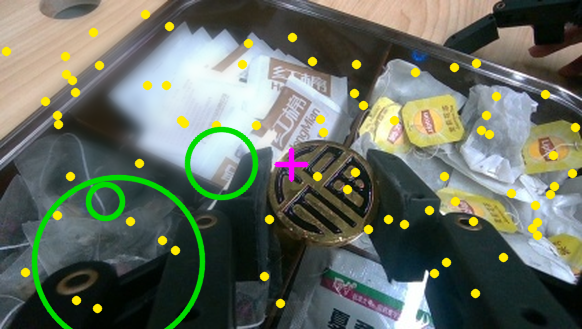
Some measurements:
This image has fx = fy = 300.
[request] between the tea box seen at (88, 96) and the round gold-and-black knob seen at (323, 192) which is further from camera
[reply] The tea box is more distant.
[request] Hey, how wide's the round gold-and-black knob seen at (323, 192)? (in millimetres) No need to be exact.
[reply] 33 mm
